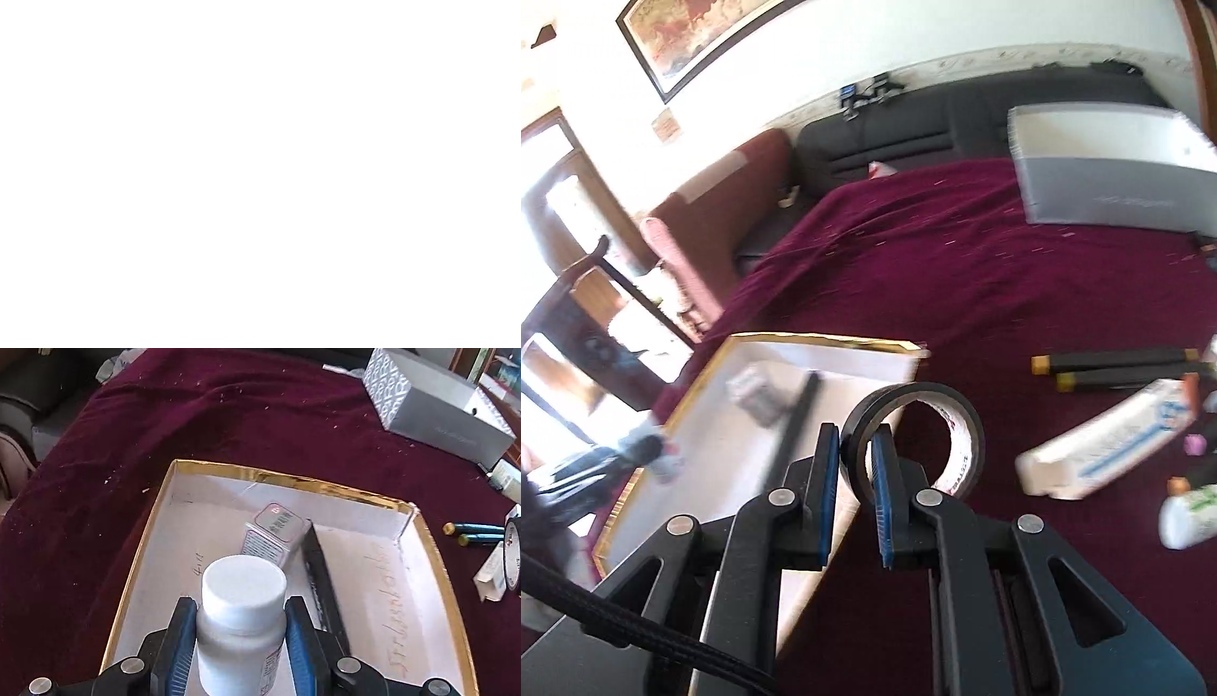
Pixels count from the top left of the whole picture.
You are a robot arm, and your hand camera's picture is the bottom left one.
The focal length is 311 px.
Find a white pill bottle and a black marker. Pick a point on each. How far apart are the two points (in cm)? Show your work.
White pill bottle: pixel (240, 632), depth ≈ 9.6 cm
Black marker: pixel (325, 581), depth ≈ 21.1 cm
Difference across the image ≈ 6.1 cm
Depth difference = 21.1 − 9.6 = 11.5 cm
Straight-line distance = √(difference across the image² + depth difference²) = √(6.1² + 11.5²) = 13.0 cm
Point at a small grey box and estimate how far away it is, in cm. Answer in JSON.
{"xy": [274, 533], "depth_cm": 19.0}
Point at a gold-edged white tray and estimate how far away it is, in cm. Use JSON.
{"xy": [439, 571], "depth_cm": 20.4}
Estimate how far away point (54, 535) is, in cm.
20.4
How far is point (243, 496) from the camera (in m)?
0.257
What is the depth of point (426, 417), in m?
0.408
